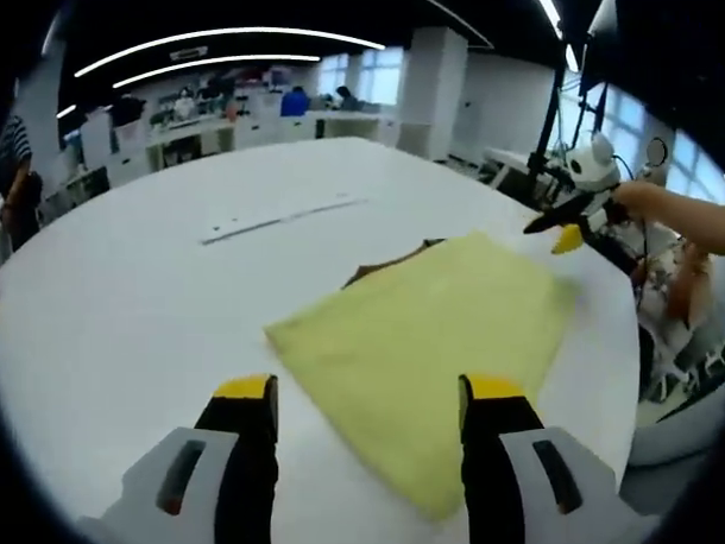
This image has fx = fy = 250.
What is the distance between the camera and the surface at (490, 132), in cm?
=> Depth: 357.0 cm.
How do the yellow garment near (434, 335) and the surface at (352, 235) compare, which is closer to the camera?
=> The yellow garment near (434, 335) is the nearer one.
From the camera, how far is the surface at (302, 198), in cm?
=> 43.7 cm or so.
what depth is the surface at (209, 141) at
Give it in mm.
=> Around 3357 mm.
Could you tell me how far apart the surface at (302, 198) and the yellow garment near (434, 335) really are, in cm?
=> About 33.7 cm, straight-line.
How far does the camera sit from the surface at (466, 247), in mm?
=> Depth: 357 mm.
